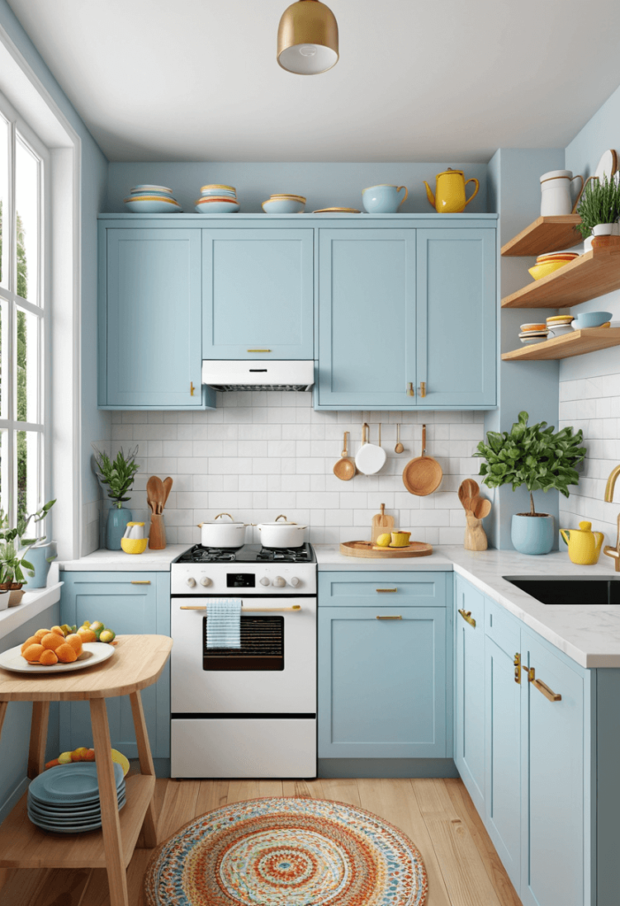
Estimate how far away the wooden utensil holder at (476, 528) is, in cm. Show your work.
Edge pixels: (471, 511), (471, 550)
Physical span ~ 19.3 cm
Span in the image = 550 - 511 = 39 px
Focal length ~ 690 px
Depth = focal length * physical span / span in the image = 690 * 19.3 / 39 = 341.5 cm
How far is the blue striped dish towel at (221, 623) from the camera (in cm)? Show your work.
Edge pixels: (223, 599), (223, 648)
Physical span ~ 21.5 cm
Span in the image = 648 - 599 = 49 px
Depth = focal length * physical span / span in the image = 690 * 21.5 / 49 = 302.8 cm
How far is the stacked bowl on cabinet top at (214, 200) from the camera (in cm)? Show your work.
Edge pixels: (195, 203), (239, 203)
Physical span ~ 21.4 cm
Span in the image = 239 - 195 = 44 px
Depth = focal length * physical span / span in the image = 690 * 21.4 / 44 = 335.6 cm
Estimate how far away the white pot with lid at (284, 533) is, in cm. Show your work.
Edge pixels: (256, 525), (307, 525)
Physical span ~ 24.3 cm
Span in the image = 307 - 256 = 51 px
Depth = focal length * physical span / span in the image = 690 * 24.3 / 51 = 328.8 cm
